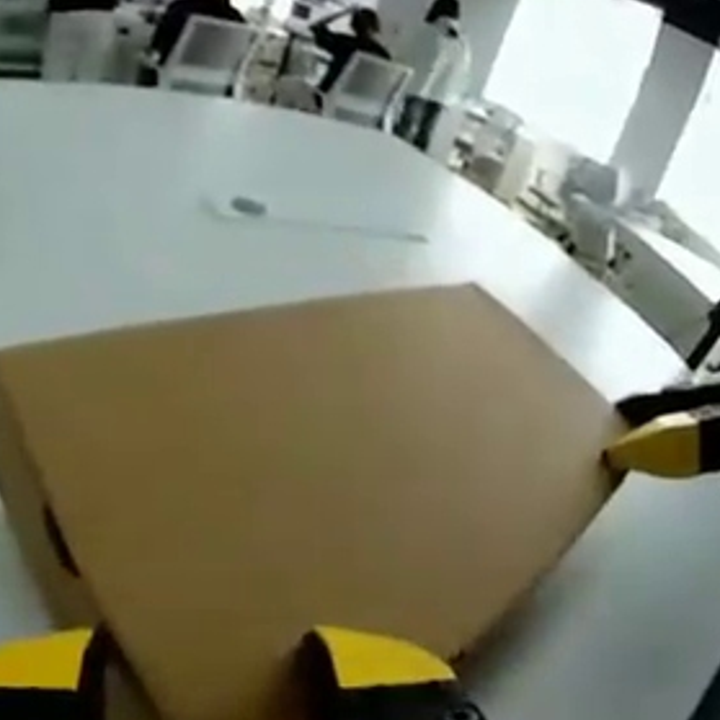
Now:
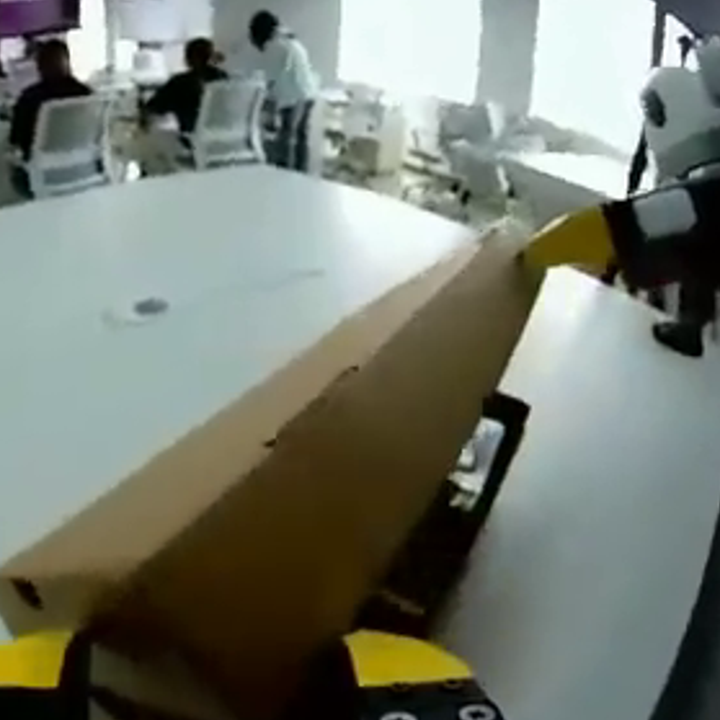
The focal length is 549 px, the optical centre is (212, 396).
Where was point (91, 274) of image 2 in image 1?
[197, 163]
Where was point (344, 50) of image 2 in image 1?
[496, 71]
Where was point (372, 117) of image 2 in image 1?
[504, 142]
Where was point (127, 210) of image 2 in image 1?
[251, 123]
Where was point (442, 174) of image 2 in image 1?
[554, 220]
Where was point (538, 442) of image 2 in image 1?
hidden
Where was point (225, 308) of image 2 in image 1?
[323, 234]
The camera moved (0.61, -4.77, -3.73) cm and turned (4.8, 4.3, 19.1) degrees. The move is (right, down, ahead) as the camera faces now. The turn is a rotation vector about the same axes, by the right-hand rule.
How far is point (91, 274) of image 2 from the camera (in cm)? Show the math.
In image 1: (197, 163)
Lens distortion: too large to triangulate
Estimated depth ≈ 69.1 cm
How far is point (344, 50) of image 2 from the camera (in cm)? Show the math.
In image 1: (496, 71)
Lens distortion: too large to triangulate
Estimated depth ≈ 489.3 cm
